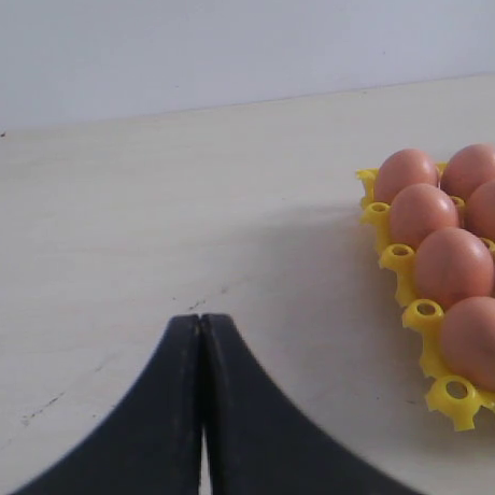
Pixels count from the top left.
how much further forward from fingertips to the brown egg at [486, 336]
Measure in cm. 11 centimetres
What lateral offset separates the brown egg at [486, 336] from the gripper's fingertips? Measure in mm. 135 millimetres to the right
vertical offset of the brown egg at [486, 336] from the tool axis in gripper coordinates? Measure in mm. 70 millimetres down
